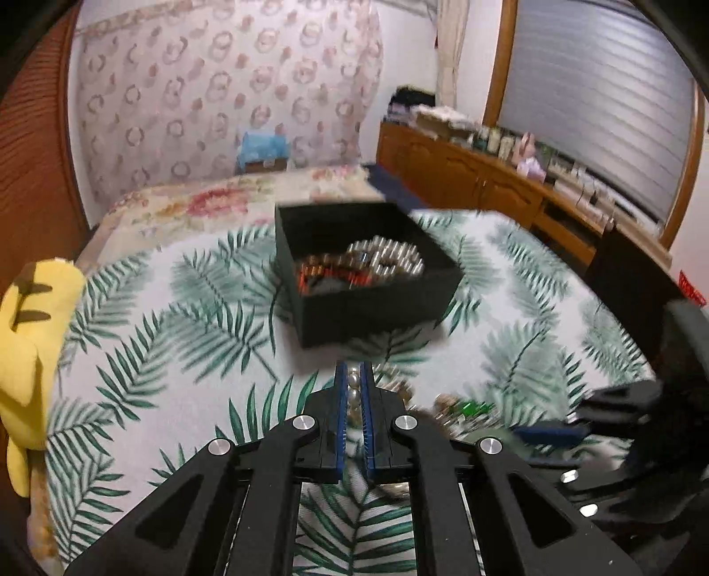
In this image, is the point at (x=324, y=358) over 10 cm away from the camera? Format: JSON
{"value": true}
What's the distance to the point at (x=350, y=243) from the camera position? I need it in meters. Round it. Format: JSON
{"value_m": 0.29}
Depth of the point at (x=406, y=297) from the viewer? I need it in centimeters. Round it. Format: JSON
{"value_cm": 19}
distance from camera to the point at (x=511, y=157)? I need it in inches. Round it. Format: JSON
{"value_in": 53}
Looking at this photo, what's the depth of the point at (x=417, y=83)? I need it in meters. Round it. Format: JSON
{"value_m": 1.74}
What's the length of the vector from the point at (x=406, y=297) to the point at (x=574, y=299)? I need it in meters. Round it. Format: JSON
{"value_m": 0.30}
